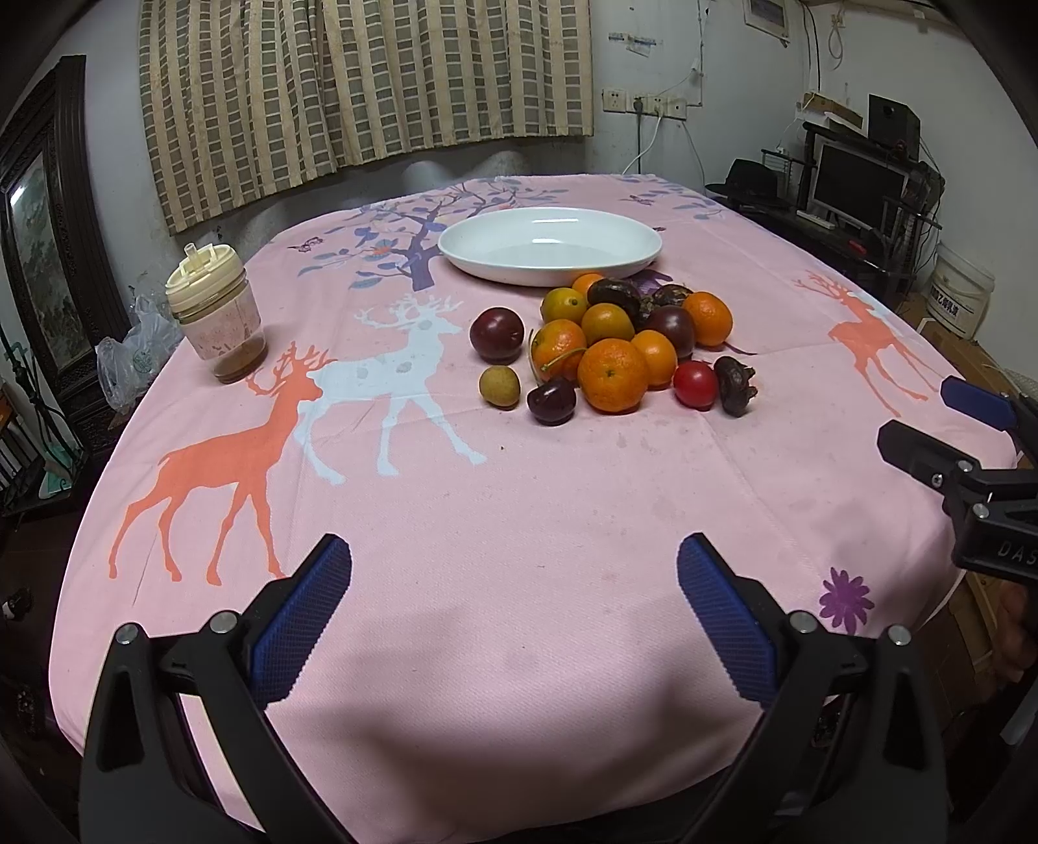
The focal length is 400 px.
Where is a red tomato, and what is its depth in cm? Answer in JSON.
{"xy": [693, 379], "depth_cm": 23.5}
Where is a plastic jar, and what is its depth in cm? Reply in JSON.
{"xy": [211, 297], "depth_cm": 25.8}
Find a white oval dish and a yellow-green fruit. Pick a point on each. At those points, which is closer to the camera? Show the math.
White oval dish: pixel (531, 247), depth ≈ 45.7 cm
Yellow-green fruit: pixel (499, 385), depth ≈ 24.8 cm
Comparison: 24.8 < 45.7
Closer: yellow-green fruit
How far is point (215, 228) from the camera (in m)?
0.955
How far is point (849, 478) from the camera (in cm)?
18.2
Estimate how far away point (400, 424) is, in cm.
25.3
